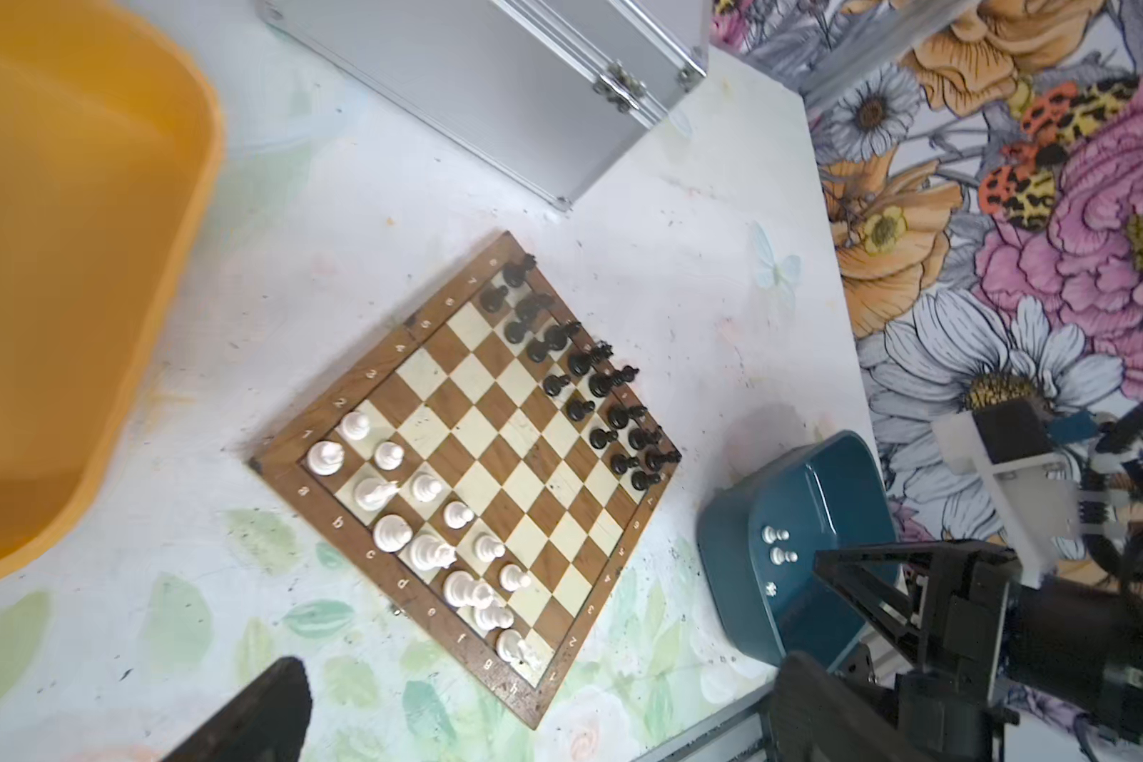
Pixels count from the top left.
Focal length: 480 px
true width of the board seen at <450, 397> (centimeters) ... 23.8
the board seen at <450, 397> range from camera (centimeters) ... 32.6
farther from viewpoint the yellow tray seen at <51, 132> vs the silver case seen at <550, 81> ... silver case
